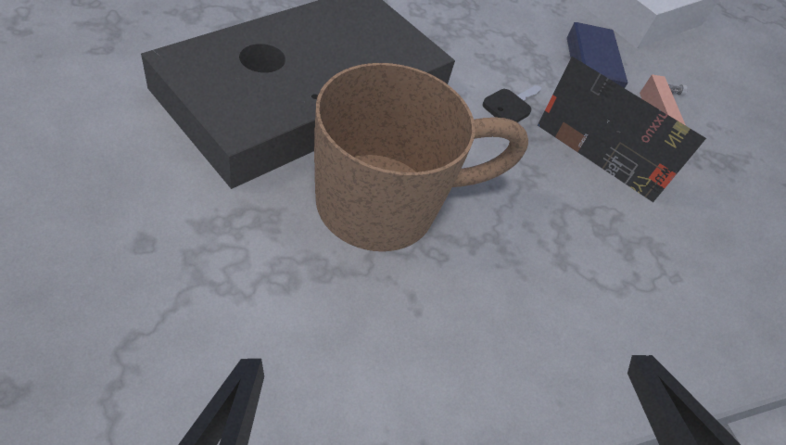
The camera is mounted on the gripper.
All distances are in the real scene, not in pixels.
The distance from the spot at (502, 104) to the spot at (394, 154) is 10 cm.
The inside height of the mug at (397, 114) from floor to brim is 6 cm.
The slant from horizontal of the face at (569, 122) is 90 deg.
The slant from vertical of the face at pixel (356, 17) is 90 deg.
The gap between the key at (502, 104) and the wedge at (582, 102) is 1 cm.
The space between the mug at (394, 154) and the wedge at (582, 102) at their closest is 7 cm.
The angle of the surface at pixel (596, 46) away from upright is 90 deg.
